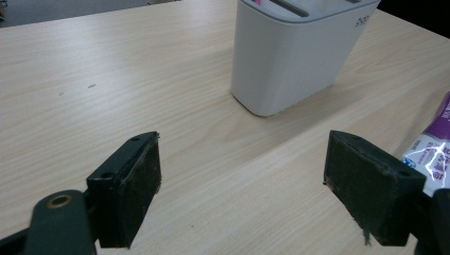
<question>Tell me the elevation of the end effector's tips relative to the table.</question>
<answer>About 95 mm</answer>
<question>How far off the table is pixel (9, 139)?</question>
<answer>About 0 mm</answer>
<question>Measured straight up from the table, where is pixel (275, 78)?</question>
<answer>About 58 mm</answer>
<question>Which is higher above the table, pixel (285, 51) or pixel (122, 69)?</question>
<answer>Pixel (285, 51)</answer>
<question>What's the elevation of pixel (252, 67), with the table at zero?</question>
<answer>About 57 mm</answer>
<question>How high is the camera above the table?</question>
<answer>About 183 mm</answer>
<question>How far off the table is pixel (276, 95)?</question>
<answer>About 36 mm</answer>
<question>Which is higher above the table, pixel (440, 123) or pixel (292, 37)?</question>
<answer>Pixel (292, 37)</answer>
